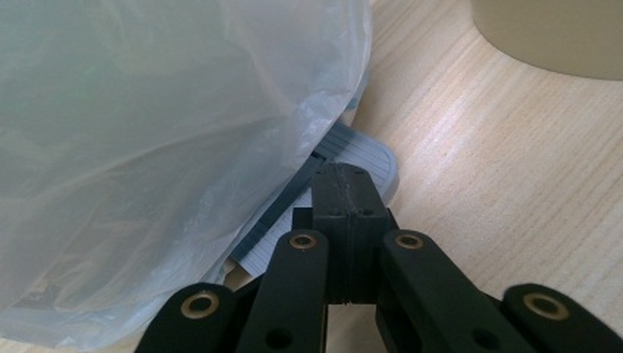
How far does the camera sit from pixel (519, 250)? Measure in centimetres. No need to be exact.
=> 10 cm
Can you measure pixel (550, 133) to pixel (523, 50)? Measure in centimetres. No need to be exact.
=> 4 cm
is pixel (550, 133) closer than 22 cm to the camera
=> yes
How far does pixel (282, 133) lie from the point of view of this shot? Measure in centimetres. No need to be exact.
=> 10 cm
From this vantage point, how far off is pixel (554, 31)? Measure in centimetres. No need to be exact.
=> 12 cm
Pixel (290, 191) is how far from the camera? Measure in centimetres. No need to be exact.
=> 11 cm
Pixel (379, 143) closer than 6 cm to the lens?
=> no
need distance pixel (379, 143) to pixel (519, 250)
Measure in centimetres. No need to be exact.
=> 6 cm
